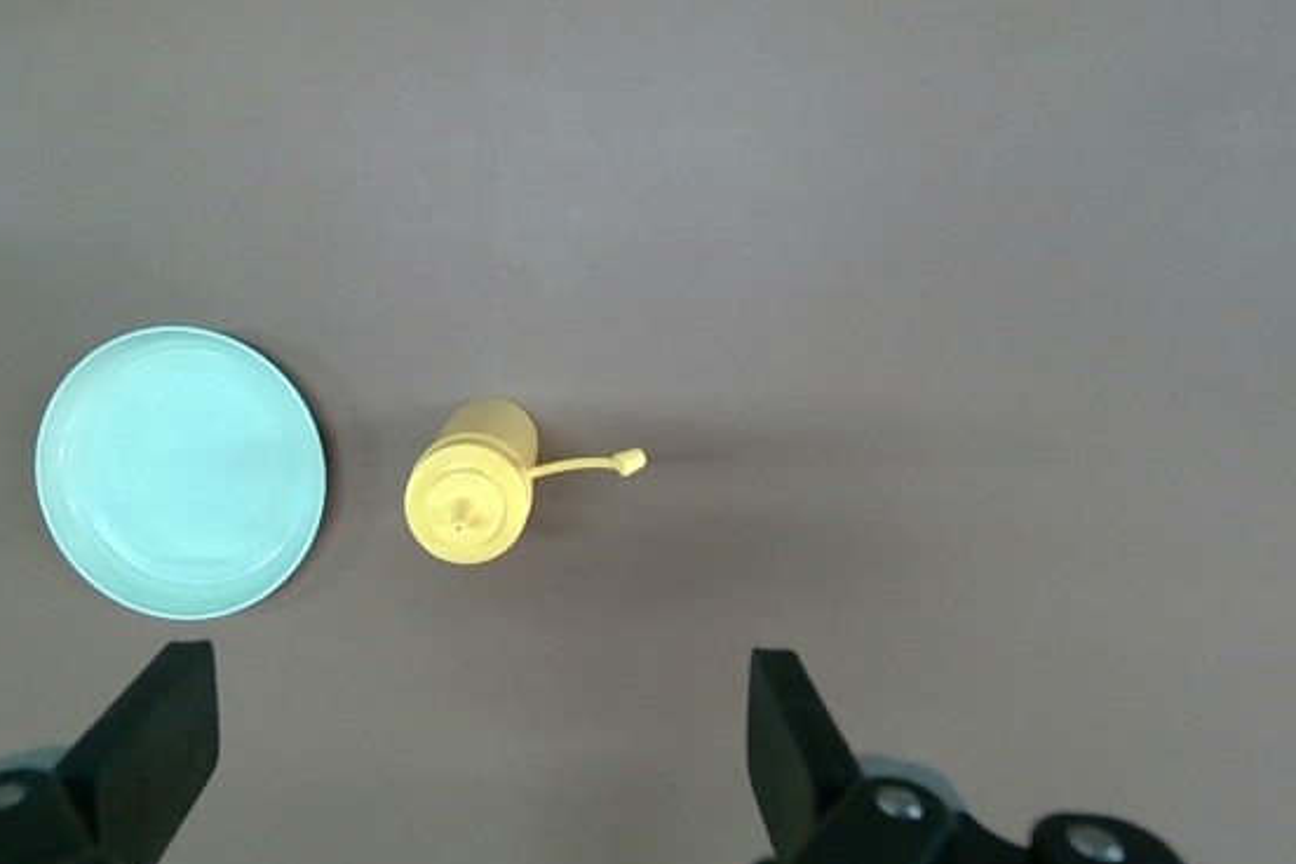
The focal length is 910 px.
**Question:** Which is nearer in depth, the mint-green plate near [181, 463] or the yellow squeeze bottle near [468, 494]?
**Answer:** The yellow squeeze bottle.

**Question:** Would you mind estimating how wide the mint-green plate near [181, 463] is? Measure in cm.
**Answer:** About 19.7 centimetres.

